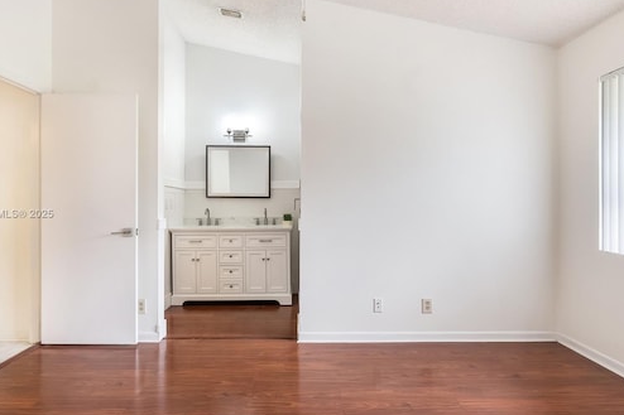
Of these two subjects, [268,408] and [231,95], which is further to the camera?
[231,95]

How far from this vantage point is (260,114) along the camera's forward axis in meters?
5.31

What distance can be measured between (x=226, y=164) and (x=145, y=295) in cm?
229

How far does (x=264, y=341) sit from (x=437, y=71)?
9.36 feet

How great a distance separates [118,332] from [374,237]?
237 centimetres

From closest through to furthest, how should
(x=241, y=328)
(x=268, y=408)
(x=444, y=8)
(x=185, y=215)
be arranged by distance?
(x=268, y=408) < (x=444, y=8) < (x=241, y=328) < (x=185, y=215)

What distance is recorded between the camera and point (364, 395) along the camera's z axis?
247 cm

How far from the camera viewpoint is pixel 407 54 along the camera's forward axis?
11.5 feet

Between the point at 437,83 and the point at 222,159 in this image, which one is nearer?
the point at 437,83

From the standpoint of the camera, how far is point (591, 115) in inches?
124

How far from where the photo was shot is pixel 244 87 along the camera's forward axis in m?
5.30

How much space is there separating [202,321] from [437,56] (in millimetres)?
3463

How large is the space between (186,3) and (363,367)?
3.89 meters

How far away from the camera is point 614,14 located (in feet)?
9.54

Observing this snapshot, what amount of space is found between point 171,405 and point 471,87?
341 centimetres

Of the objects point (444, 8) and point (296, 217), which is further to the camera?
point (296, 217)

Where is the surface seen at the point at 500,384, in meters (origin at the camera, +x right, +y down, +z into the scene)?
(1.28, 1.20, 2.68)

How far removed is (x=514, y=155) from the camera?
3.50m

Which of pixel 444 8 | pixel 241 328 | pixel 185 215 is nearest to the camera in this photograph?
pixel 444 8

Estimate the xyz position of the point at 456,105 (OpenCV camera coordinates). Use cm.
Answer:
(127, -90, 350)

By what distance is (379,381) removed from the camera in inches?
105

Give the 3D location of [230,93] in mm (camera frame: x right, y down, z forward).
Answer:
(-1121, -1550, 5290)

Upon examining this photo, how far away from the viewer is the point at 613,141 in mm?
2934
